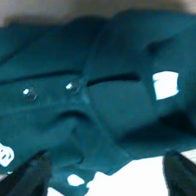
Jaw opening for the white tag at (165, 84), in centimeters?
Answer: Maybe 3 cm.
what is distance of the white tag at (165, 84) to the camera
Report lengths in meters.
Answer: It's roughly 0.22 m from the lens.
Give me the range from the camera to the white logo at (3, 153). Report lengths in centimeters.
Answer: Its depth is about 19 cm.
